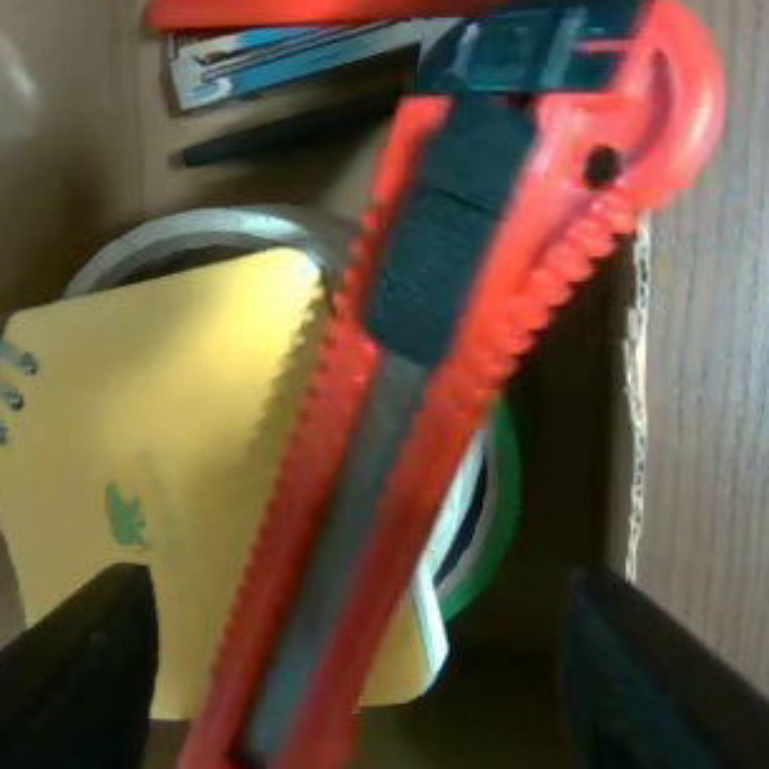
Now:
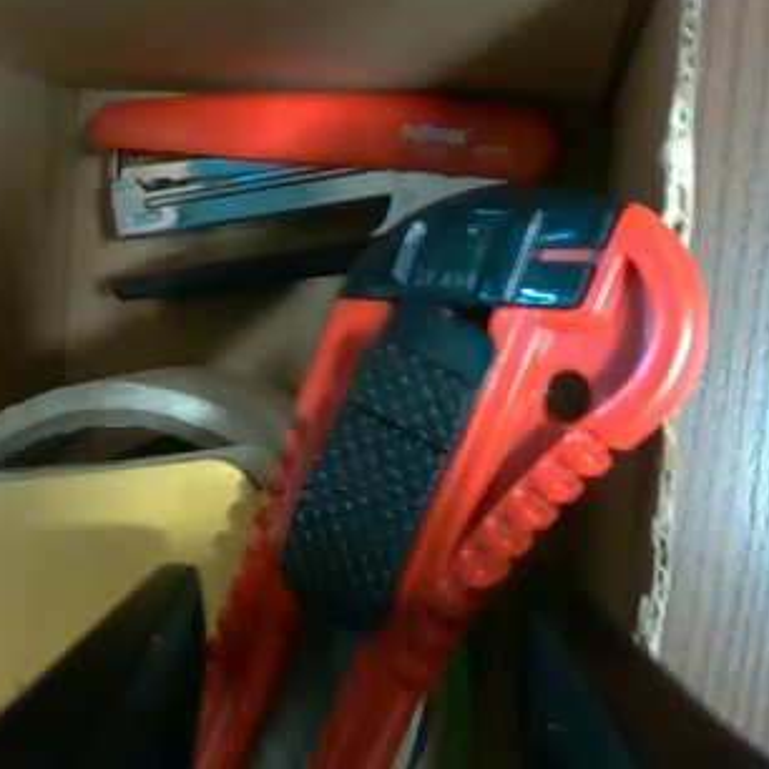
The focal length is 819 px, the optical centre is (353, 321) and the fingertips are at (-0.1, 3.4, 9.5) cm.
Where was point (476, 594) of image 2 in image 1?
[527, 334]
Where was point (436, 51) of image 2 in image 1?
out of view
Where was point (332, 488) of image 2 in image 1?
[407, 255]
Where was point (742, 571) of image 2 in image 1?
[768, 359]
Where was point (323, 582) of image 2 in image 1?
[402, 332]
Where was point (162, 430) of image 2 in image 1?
[238, 246]
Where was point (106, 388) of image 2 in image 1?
[188, 216]
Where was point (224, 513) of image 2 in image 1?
[307, 306]
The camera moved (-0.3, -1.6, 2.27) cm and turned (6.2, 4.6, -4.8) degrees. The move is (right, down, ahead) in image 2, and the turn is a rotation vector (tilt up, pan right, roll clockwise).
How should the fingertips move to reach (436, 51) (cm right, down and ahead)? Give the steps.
In image 1: out of view, so can't triangulate
Depth by eye: about 13.6 cm
Right of the camera = (x - centre x) * depth / focal length = (436 - 353) * 13.6 / 819 = 1.4 cm
Down from the camera = (y - centre y) * depth / focal length = (51 - 321) * 13.6 / 819 = -4.5 cm
From the fingertips = (right, down, depth) - fingertips = (1.4, -4.5, 13.6) - (-0.1, 3.4, 9.5) = (1.5, -7.9, 4.1) cm
Between the fingers? no
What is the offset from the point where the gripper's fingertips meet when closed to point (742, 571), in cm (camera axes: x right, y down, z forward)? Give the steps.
In image 1: (768, 359)
Lens distortion: small
Without the rotation = (768, 359) rotated by (-6.2, -4.6, 4.8) degrees = (685, 477)
Disparity in y = 477 - 571 = -94 px
Pixels from centre = 477 - 321 = 156 px
Depth = (focal length * move down - pixels from centre * move ahead) / disparity = (819 * (-1.6) - 156 * 2.27) / (-94) = (-1310.4 - 354.12) / (-94) = -1664.52 / (-94) = 17.7 cm
Right of the camera = (x - centre x) * depth / focal length = (742 - 353) * 17.7 / 819 = 8.4 cm
Down from the camera = (y - centre y) * depth / focal length = (571 - 321) * 17.7 / 819 = 5.4 cm
From the fingertips = (right, down, depth) - fingertips = (8.4, 5.4, 17.7) - (-0.1, 3.4, 9.5) = (8.5, 2.0, 8.2) cm
Between the fingers? no
